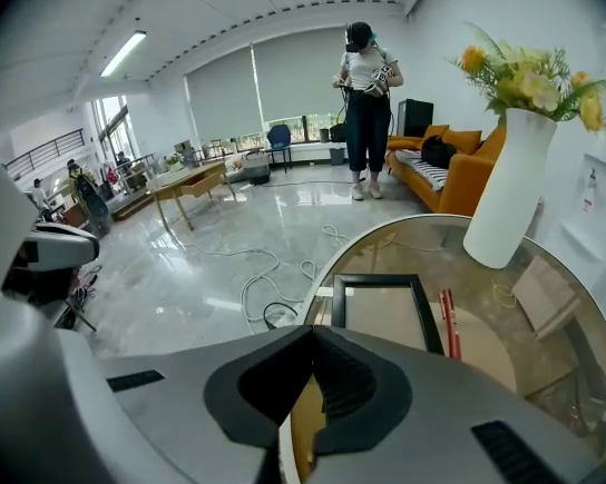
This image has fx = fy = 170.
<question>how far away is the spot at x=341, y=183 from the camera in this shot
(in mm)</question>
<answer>1950 millimeters.</answer>
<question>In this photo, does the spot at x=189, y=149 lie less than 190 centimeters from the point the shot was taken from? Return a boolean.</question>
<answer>False</answer>
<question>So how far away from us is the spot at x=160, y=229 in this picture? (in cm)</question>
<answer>162.4 centimeters.</answer>
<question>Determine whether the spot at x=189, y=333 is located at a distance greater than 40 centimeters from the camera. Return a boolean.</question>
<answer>True</answer>
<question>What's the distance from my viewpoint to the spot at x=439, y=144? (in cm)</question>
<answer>106.0 centimeters.</answer>
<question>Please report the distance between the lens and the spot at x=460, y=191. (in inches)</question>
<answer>25.4 inches.</answer>
